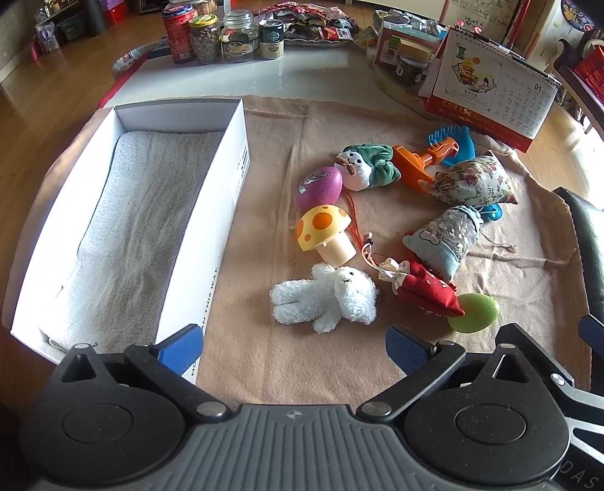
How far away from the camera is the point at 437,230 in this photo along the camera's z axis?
0.318m

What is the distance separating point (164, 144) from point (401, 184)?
0.350m

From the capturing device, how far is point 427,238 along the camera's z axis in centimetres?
31.5

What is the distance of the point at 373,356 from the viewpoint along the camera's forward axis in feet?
0.967

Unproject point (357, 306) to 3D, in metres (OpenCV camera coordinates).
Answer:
(0.060, 0.047, 0.277)

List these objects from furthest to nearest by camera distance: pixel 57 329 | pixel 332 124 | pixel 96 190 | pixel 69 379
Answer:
pixel 332 124
pixel 96 190
pixel 57 329
pixel 69 379

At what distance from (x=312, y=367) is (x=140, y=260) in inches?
9.37

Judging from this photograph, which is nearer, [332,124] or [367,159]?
[367,159]

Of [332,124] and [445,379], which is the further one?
[332,124]

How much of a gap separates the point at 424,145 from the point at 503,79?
0.197 metres

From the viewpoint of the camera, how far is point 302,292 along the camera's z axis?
30.0 centimetres

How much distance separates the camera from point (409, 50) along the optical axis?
0.403 m

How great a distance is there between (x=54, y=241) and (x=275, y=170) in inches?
12.55

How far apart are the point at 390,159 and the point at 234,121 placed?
0.230m

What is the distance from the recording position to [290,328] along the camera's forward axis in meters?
0.306

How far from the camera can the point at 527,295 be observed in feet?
1.070

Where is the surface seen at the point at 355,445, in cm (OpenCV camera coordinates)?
(1.2, 3.8, 4.8)

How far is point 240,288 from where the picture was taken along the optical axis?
0.316 metres

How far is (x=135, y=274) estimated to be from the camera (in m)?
0.304

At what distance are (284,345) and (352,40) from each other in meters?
0.677

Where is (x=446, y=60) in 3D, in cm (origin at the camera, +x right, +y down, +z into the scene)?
(23.9, -31.7, 32.4)

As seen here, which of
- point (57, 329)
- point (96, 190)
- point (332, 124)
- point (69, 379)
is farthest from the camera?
point (332, 124)
